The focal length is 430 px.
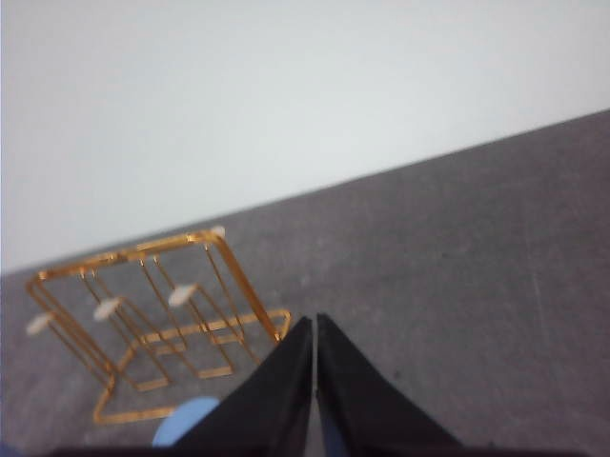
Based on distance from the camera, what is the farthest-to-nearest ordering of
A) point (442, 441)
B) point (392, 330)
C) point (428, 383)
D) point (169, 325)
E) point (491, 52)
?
point (491, 52) > point (169, 325) > point (392, 330) > point (428, 383) > point (442, 441)

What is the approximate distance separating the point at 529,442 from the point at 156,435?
0.27m

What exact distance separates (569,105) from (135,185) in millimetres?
785

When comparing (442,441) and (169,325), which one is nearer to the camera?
(442,441)

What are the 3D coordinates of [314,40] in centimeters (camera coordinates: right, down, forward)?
(0.1, -29.4, 67.9)

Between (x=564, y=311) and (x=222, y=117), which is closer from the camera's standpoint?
(x=564, y=311)

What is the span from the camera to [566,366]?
14.22 inches

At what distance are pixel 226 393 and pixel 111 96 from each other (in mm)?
572

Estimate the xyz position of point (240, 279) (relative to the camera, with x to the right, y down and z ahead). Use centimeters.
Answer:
(-7.3, 5.2, 43.1)

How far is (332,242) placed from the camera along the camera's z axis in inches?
25.18

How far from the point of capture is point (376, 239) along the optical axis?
605 mm

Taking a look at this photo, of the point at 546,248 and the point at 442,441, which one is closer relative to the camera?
the point at 442,441

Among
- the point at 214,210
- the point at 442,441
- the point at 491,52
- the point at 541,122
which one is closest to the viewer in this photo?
the point at 442,441

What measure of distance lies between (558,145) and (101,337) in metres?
0.74

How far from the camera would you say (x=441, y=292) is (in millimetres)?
479

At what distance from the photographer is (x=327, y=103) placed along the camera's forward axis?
2.391 feet

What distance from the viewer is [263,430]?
0.07 metres

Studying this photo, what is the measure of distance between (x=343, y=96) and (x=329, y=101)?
0.99 inches

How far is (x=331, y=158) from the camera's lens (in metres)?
0.78

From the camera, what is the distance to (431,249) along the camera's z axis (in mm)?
547

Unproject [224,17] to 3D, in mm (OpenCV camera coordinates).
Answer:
(-138, -327, 676)

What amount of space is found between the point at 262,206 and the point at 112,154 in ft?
0.98

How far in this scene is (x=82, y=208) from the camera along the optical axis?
901mm
